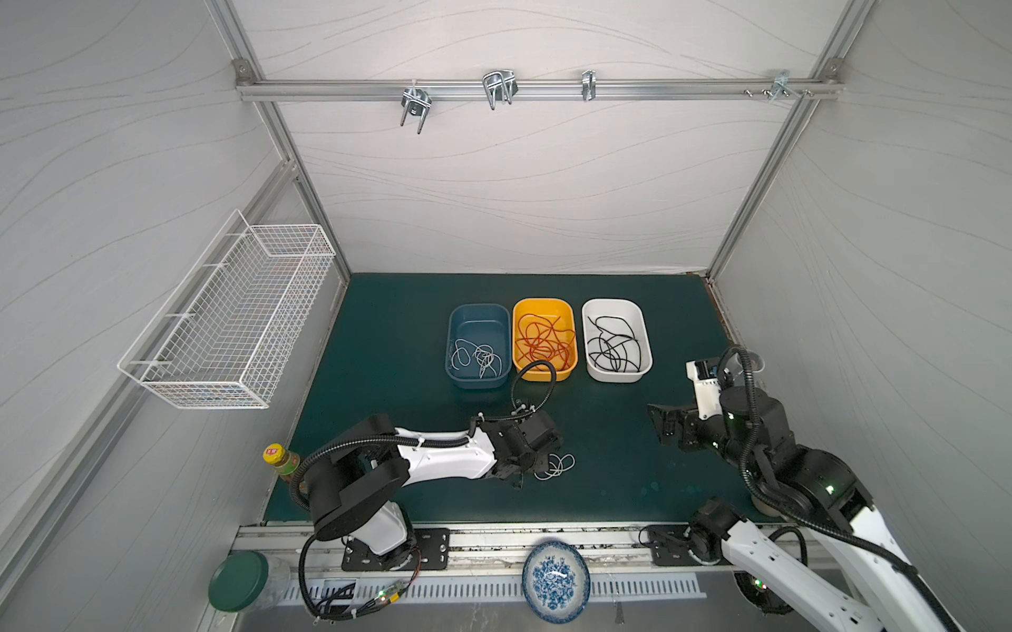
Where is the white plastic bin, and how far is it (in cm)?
(618, 348), 104.8 cm
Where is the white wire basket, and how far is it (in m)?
(223, 339), 0.686 m
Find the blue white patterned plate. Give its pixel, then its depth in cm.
(555, 582), 71.0 cm
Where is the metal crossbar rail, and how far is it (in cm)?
(246, 90), 78.6 cm
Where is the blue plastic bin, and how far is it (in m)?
(479, 336), 1.082 m
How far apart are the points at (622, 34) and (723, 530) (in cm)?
93.4
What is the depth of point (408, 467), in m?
0.463
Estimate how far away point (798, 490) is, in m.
0.451
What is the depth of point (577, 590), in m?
0.692
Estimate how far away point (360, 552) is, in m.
0.742
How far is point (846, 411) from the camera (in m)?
0.665
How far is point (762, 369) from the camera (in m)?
0.811
